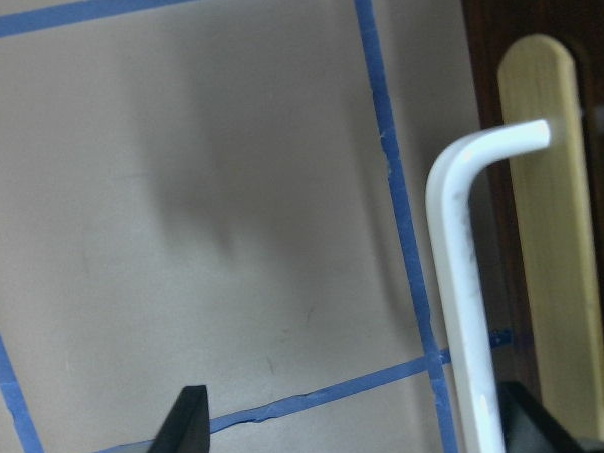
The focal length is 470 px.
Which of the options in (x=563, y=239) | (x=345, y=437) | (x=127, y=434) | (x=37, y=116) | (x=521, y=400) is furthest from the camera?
(x=345, y=437)

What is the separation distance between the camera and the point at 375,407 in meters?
0.30

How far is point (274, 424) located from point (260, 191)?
14.4cm

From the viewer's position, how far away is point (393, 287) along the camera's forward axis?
28.7 centimetres

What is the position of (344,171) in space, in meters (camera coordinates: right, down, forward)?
(0.025, -0.032, 0.272)

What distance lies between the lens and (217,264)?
26.9 cm

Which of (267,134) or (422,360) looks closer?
(267,134)

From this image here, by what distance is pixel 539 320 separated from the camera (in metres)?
0.19

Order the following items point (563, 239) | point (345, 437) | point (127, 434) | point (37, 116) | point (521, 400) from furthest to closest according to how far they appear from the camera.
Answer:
point (345, 437)
point (127, 434)
point (37, 116)
point (563, 239)
point (521, 400)

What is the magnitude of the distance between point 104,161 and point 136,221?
1.42 inches

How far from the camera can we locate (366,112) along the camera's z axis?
268mm

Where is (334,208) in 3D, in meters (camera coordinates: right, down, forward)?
(0.019, -0.011, 0.274)

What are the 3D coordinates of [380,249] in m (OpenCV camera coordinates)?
(0.048, 0.014, 0.282)

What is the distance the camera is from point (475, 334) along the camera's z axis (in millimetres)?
165

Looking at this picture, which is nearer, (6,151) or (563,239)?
(563,239)

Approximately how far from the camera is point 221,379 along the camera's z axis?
0.28m

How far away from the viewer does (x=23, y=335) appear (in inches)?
10.20

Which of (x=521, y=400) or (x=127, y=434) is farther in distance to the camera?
(x=127, y=434)

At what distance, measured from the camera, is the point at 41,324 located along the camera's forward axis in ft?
0.85

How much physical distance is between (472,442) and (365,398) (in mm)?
127

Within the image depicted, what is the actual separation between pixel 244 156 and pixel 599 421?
7.97 inches

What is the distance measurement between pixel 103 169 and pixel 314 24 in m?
0.14

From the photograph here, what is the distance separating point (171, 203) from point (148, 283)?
4.8cm
